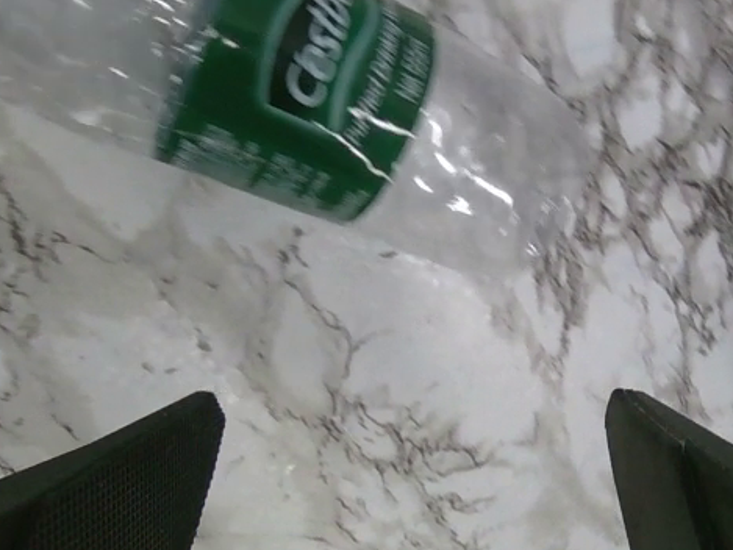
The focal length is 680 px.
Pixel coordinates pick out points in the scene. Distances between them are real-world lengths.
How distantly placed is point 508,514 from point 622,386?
0.285 ft

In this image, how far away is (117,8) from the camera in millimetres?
207

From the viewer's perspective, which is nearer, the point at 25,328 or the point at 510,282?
the point at 25,328

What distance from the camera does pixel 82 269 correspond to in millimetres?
230

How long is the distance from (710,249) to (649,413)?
221mm

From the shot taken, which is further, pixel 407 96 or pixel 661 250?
pixel 661 250

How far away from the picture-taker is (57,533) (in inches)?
3.47

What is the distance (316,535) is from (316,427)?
5.7cm

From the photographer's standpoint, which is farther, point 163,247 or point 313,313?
point 313,313

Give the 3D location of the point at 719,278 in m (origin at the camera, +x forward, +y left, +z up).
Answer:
(0.315, -0.173, -0.002)

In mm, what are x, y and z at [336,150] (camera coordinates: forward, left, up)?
(177, 7, 31)

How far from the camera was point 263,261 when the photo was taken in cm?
24.6

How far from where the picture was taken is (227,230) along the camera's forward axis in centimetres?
23.8

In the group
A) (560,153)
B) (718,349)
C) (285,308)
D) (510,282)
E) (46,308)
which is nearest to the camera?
(560,153)

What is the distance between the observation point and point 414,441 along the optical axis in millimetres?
296

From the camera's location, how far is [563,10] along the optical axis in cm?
24.4

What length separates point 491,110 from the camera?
18.6 centimetres

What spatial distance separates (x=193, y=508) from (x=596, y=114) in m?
0.210

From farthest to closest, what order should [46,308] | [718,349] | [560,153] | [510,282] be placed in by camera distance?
[718,349]
[510,282]
[46,308]
[560,153]

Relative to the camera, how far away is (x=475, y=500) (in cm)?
32.0

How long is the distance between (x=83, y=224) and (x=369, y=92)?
0.354ft

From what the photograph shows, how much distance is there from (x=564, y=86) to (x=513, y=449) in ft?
0.547

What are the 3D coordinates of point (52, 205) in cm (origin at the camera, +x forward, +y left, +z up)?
(22.1, 9.5, 2.1)
